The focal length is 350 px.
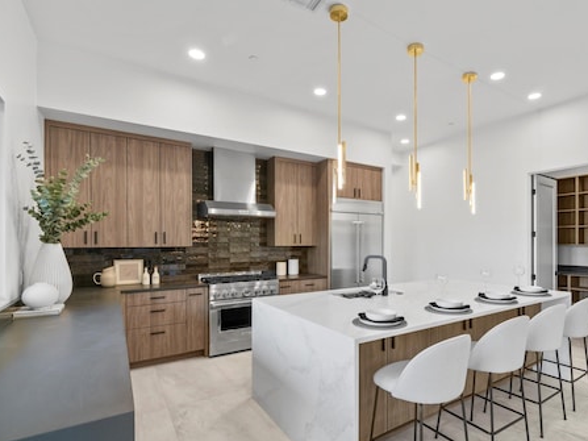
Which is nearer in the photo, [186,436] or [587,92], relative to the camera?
[186,436]

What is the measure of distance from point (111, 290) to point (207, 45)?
243cm

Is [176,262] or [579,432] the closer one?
[579,432]

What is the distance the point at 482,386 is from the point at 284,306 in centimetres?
187

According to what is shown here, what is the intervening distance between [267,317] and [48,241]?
1.52 meters

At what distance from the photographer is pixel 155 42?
10.7 feet

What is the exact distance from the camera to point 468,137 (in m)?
4.65

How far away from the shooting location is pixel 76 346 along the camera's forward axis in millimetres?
1595

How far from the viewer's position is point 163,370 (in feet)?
12.1

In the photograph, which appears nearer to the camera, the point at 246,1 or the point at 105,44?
the point at 246,1

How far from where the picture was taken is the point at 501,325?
1.90 m

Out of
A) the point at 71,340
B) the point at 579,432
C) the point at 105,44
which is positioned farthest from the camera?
the point at 105,44

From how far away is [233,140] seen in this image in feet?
13.5

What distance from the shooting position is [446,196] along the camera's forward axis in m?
5.42

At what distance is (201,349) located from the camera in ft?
13.3

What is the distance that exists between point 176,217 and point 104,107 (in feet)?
4.13

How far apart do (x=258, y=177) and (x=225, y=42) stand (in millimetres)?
2011

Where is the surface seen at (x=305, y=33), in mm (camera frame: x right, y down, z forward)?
(123, -1504, 2911)

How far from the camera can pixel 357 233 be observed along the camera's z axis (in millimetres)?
4795

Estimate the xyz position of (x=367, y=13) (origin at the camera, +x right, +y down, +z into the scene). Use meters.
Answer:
(0.56, -1.52, 2.59)

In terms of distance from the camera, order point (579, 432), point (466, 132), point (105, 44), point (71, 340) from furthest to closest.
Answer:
1. point (466, 132)
2. point (105, 44)
3. point (579, 432)
4. point (71, 340)

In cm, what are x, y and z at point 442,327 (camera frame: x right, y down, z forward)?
(112, 79, 248)

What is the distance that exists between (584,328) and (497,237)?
2.23 meters
